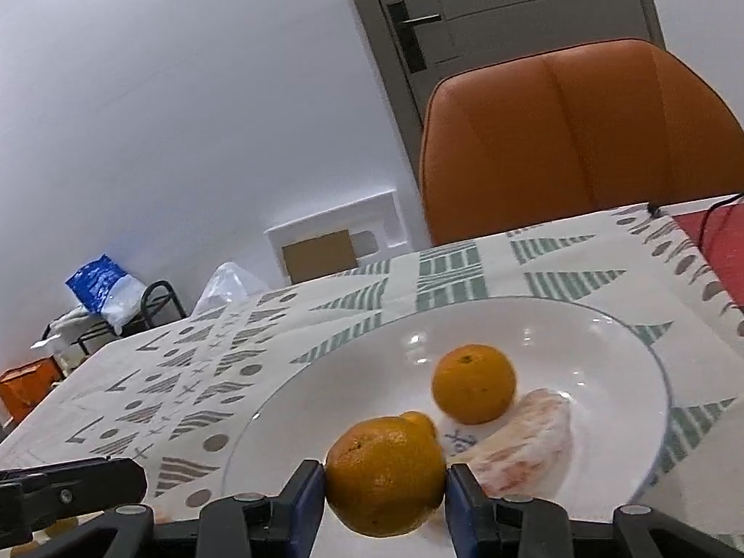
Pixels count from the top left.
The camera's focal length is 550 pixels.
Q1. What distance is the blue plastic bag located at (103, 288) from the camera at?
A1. Roughly 184.3 cm.

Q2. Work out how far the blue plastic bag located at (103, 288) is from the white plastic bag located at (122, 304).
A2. Roughly 11.7 cm.

